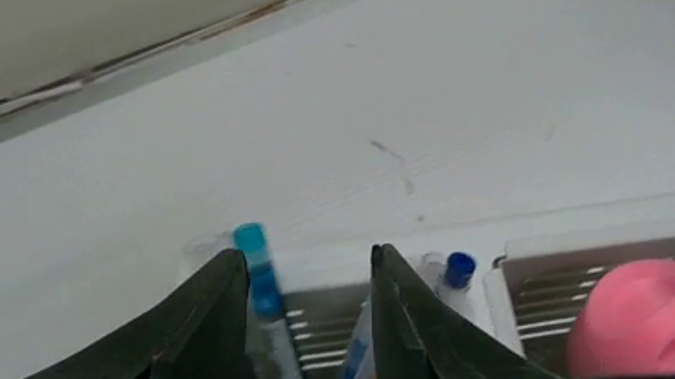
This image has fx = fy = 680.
1. Exercise: find the lateral displacement from the fingertips to the blue pen located at 266,297. (in mm) Count right as positive.
-13
2. fingertips to the pink cap under 70 millimetres? Yes or no?
No.
3. How far into the scene is the blue pen located at 266,297, counting from the camera (mm)?
193
